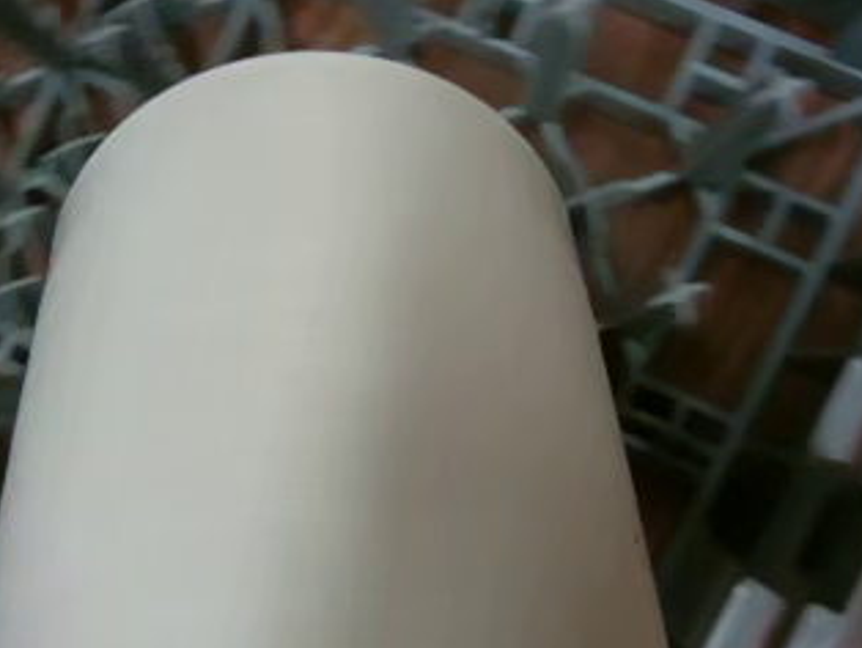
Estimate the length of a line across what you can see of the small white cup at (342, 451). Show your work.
Real size ≈ 5.9 cm
Edges: (15, 451), (624, 451)
Size in the image = 624 - 15 = 609 px
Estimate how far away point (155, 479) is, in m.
0.073
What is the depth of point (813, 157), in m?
0.283
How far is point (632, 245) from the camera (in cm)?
29.4
